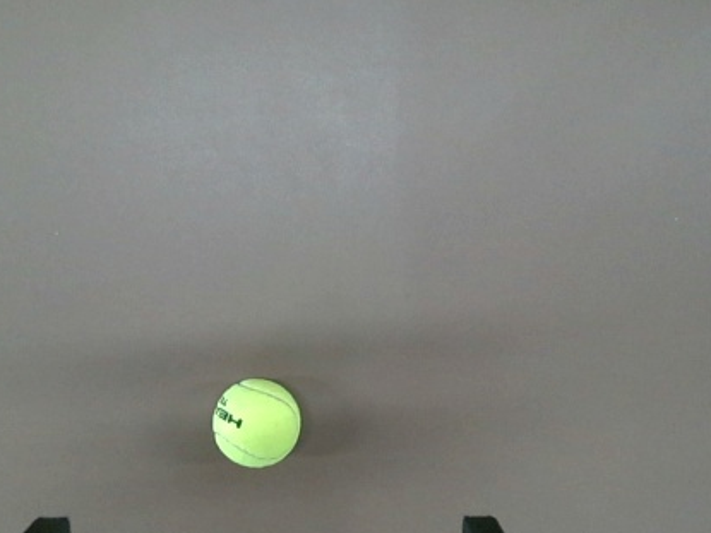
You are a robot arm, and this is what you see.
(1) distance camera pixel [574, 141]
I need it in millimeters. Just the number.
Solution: 534
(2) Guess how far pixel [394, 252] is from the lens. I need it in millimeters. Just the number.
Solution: 528
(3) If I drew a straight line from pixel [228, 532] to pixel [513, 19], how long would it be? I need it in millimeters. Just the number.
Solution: 466
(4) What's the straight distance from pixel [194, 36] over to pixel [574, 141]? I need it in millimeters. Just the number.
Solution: 306
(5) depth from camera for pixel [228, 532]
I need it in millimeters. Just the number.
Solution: 534
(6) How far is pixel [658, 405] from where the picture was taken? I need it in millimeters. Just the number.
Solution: 557
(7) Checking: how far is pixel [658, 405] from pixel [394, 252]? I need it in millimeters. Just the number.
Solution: 252
